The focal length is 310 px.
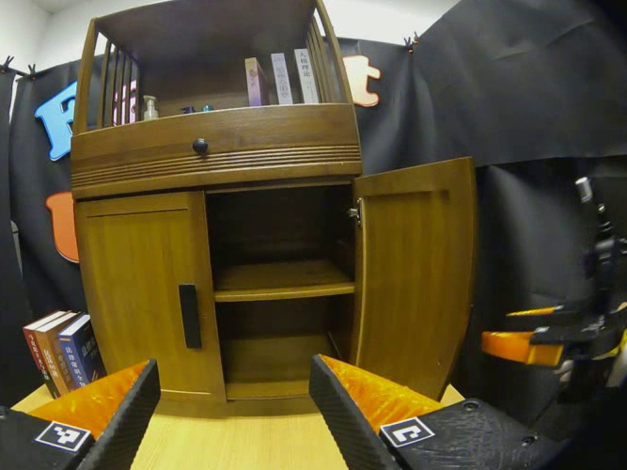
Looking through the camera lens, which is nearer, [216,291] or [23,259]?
[216,291]

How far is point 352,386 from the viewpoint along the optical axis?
117mm

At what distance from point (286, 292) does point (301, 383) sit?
0.298 metres

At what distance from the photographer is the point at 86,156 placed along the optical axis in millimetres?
416

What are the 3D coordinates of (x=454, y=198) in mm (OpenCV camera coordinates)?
(154, -42, 297)

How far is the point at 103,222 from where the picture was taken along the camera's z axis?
0.435 metres

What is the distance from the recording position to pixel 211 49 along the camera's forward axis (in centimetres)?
67.5

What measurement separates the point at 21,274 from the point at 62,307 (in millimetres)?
220

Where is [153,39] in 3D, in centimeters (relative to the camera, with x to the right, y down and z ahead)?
(-38.2, -60.2, 55.7)

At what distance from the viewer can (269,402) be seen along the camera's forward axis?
60.2 cm

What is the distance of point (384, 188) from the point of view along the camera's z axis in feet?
1.378

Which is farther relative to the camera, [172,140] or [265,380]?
[265,380]

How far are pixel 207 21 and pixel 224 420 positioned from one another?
1.077 meters

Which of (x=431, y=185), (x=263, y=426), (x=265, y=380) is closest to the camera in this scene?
(x=431, y=185)

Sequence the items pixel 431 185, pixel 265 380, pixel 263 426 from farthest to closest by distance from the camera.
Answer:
pixel 265 380
pixel 263 426
pixel 431 185

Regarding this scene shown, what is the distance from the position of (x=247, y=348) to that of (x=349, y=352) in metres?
0.368

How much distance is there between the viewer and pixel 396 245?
1.351 ft

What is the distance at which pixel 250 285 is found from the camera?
1.838ft

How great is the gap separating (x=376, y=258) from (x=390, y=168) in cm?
71.9

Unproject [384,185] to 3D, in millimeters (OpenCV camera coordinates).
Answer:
(104, -79, 422)

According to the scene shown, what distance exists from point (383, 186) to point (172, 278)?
38.4cm

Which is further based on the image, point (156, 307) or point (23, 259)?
point (23, 259)

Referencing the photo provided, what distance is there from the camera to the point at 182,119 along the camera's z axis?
447 millimetres
